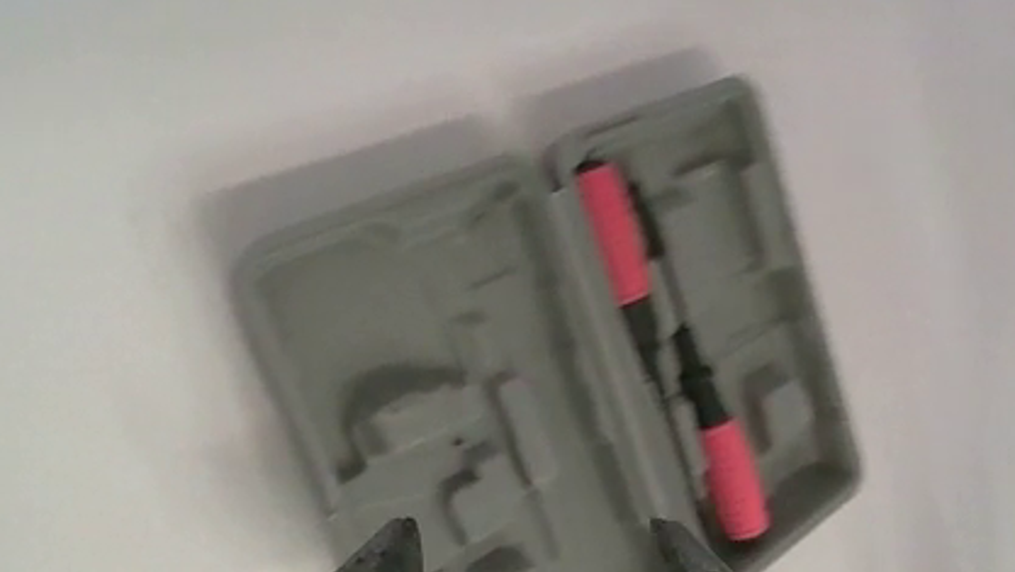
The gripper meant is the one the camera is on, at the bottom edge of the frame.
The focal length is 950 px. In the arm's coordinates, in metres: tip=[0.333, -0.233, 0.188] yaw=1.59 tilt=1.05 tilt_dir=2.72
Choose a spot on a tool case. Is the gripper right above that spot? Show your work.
Tool case: at (456, 378)
Spot straight below the gripper: (197, 502)
Error right in the picture ≈ 0.090 m
Error up in the picture ≈ 0.041 m
Picture right, in the arm's axes = (cos(yaw), sin(yaw)) = (cos(1.59), sin(1.59)) = (-0.019, 1.000)
Picture up, in the arm's axes = (-sin(yaw), cos(yaw)) = (-1.000, -0.019)
Move = error right * picture right + error up * picture up = 0.090 * (-0.019, 1.000) + 0.041 * (-1.000, -0.019) = (-0.043, 0.089) m
New position = tip + move = (0.333, -0.233) + (-0.043, 0.089) = (0.290, -0.144) m
Length of the move = sqrt((-0.043)^2 + 0.089^2) = 0.099 m
Lined up (within 0.02 m)? 0.099 >= 0.02, so no
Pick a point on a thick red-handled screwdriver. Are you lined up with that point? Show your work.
Thick red-handled screwdriver: at (619, 212)
Spot straight below the gripper: (197, 502)
Error right in the picture ≈ 0.151 m
Error up in the picture ≈ 0.107 m
Picture right, in the arm's axes = (cos(yaw), sin(yaw)) = (cos(1.59), sin(1.59)) = (-0.019, 1.000)
Picture up, in the arm's axes = (-sin(yaw), cos(yaw)) = (-1.000, -0.019)
Move = error right * picture right + error up * picture up = 0.151 * (-0.019, 1.000) + 0.107 * (-1.000, -0.019) = (-0.110, 0.149) m
New position = tip + move = (0.333, -0.233) + (-0.110, 0.149) = (0.223, -0.084) m
Length of the move = sqrt((-0.110)^2 + 0.149^2) = 0.185 m
Lined up (within 0.02 m)? 0.185 >= 0.02, so no
